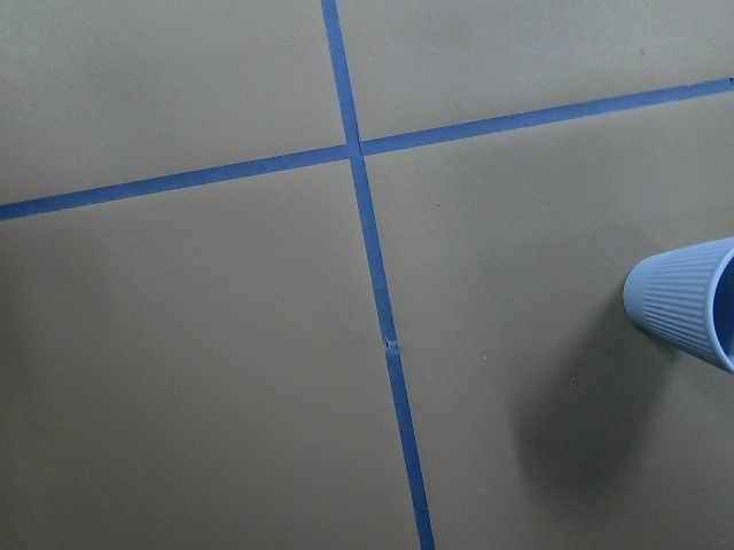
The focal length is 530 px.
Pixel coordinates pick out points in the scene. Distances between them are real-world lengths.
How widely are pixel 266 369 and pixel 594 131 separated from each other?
277 mm

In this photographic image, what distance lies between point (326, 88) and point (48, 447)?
30.5 cm

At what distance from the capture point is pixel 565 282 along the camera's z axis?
14.52 inches

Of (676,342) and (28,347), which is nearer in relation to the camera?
(676,342)

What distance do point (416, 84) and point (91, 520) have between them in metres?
0.37

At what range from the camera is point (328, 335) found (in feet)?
1.19

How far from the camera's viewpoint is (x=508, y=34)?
14.18 inches

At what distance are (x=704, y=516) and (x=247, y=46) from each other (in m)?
0.46

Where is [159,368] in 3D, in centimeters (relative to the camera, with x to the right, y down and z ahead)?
(-14.0, 6.1, 35.9)

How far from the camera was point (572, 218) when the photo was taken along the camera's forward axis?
1.204 feet

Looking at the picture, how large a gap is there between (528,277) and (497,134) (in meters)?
0.10

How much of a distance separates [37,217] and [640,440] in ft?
1.44

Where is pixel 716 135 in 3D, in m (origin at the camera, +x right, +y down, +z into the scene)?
(0.242, -0.099, 0.369)

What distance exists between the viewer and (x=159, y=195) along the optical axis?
35.4cm

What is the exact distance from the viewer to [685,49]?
1.200ft

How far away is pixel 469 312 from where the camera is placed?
36.6 cm

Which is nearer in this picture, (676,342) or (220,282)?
(676,342)

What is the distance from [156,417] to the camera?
0.36 metres

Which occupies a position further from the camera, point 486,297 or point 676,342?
point 486,297

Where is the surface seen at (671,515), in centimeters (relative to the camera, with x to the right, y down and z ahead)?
(21.7, 16.9, 37.9)

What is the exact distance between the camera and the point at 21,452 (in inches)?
14.05
